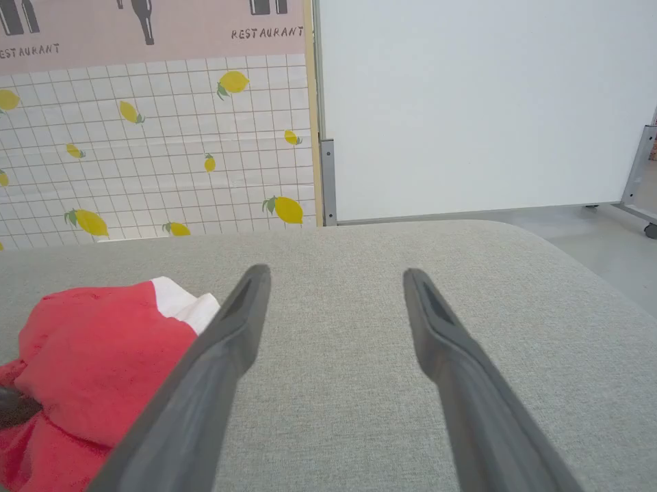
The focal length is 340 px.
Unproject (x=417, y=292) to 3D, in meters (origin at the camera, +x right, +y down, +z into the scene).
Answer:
(0.025, 0.013, 0.096)

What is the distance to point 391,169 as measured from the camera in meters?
1.135

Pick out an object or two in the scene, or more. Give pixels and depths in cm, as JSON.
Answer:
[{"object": "lemon-print tiled wall", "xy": [126, 171], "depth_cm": 94.0}, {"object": "garment", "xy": [91, 341], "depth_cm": 20.9}, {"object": "white wheeled panel", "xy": [488, 102], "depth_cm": 105.3}]

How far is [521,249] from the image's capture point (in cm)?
43.5

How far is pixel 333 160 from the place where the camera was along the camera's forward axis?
1.101 metres

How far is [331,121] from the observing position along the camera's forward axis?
3.436 feet

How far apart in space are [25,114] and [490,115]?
52.60 inches

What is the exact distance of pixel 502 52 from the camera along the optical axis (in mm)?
989

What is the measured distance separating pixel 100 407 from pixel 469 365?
209 mm

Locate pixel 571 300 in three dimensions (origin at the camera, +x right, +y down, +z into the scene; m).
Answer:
(0.244, 0.055, 0.339)

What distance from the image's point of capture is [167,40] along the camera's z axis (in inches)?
31.62

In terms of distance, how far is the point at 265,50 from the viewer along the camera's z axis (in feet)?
2.715

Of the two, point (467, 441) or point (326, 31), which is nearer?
point (467, 441)

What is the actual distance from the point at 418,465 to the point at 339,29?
1.036 meters

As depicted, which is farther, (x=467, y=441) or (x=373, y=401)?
(x=373, y=401)

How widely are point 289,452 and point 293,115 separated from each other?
843mm

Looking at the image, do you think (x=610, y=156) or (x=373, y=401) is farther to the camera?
(x=610, y=156)

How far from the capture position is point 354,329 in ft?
0.983
